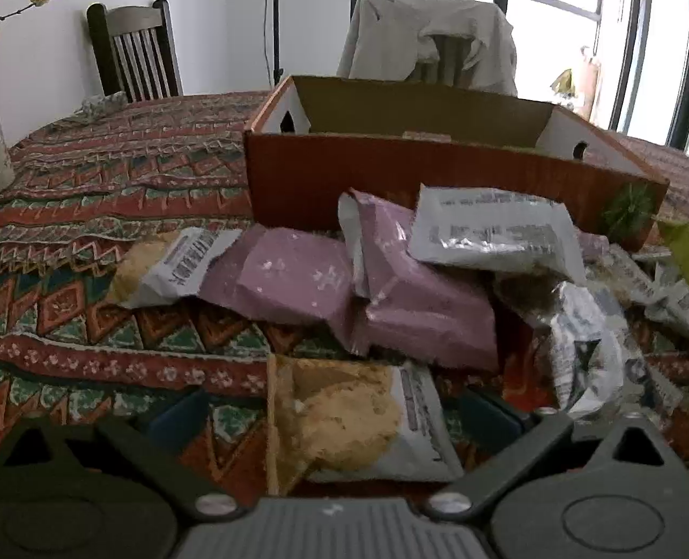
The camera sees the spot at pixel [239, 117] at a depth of 50.6 centimetres.
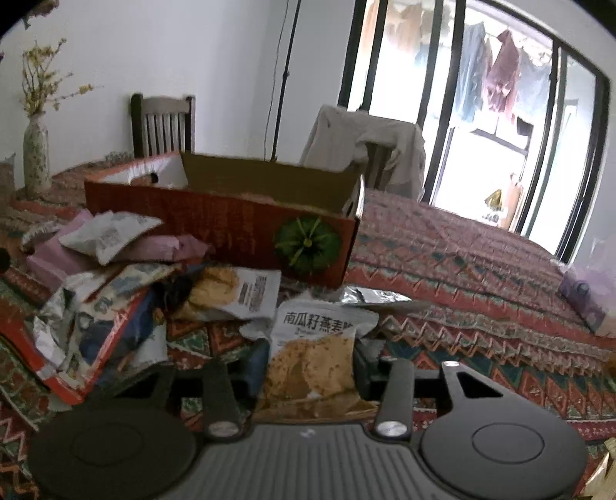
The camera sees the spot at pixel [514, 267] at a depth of 40.6 centimetres.
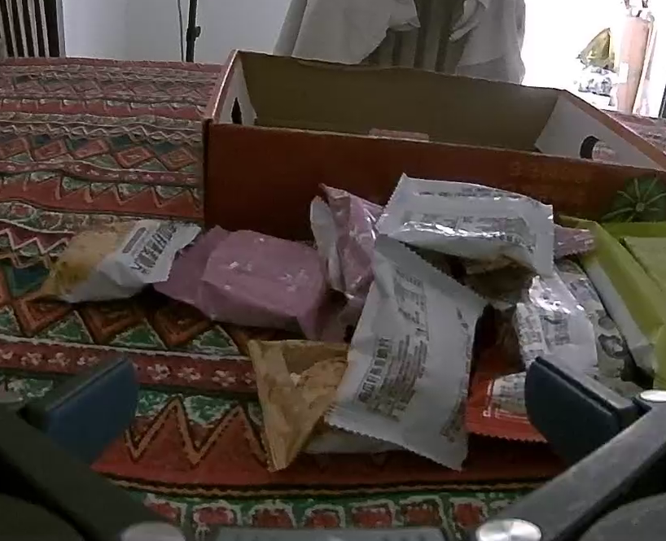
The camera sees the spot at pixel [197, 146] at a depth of 49.3 centimetres.
